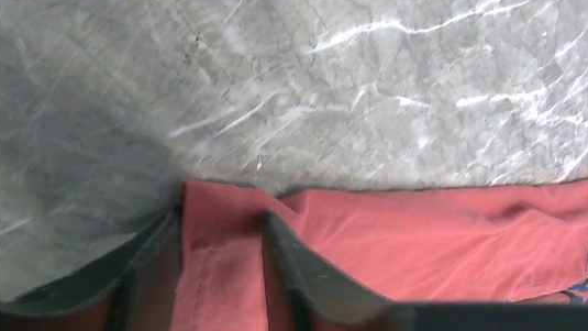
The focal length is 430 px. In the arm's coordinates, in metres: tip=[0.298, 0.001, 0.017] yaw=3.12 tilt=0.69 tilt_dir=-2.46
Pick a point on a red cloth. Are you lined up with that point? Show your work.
Red cloth: at (513, 243)
Going straight down, the gripper lands at: (214, 213)
Offset right in the picture: about 0.230 m
Offset up in the picture: about -0.095 m
Picture right, in the arm's axes = (cos(yaw), sin(yaw)) = (cos(3.12), sin(3.12)) = (-1.000, 0.022)
Picture up, in the arm's axes = (-sin(yaw), cos(yaw)) = (-0.022, -1.000)
Move = offset right * picture right + offset up * picture up = 0.230 * (-1.000, 0.022) + (-0.095) * (-0.022, -1.000) = (-0.228, 0.100) m
New position = tip + move = (0.298, 0.001) + (-0.228, 0.100) = (0.070, 0.101) m
Distance to move = sqrt((-0.228)^2 + 0.100^2) = 0.249 m
Lined up (within 0.02 m)? 0.249 >= 0.02, so no
